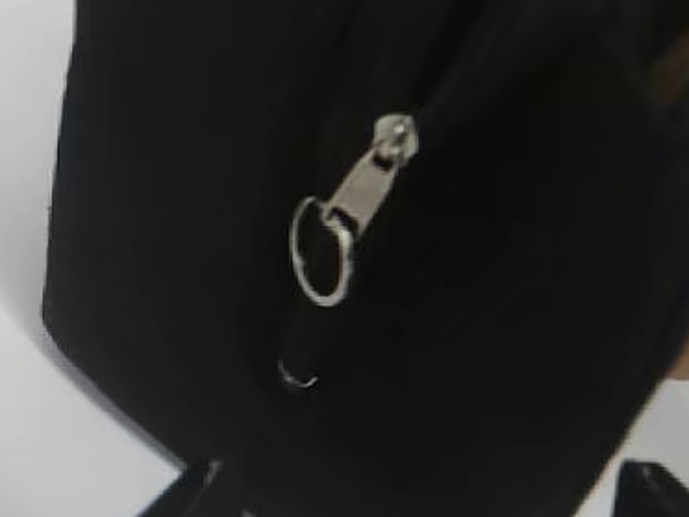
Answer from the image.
Of pixel column 65, row 456 and pixel column 8, row 43, which lies nearer to the camera?
pixel column 65, row 456
What is the distance between the camera and pixel column 39, row 99? I need it in centimetres. No need to be exact.
around 32 cm
For this image, determine the depth of pixel column 25, row 241. I need it in centimetres. No need to be exact.
around 29 cm
what is distance of pixel column 132, row 486 to the camera
I need it in centimetres. No need to be exact.
around 26 cm
how far is it pixel column 65, row 456 to pixel column 8, row 43
I need it in centimetres. No need to be exact.
around 15 cm
Pixel column 113, row 393 closer than 50 cm to the lens? Reply YES or NO.
YES
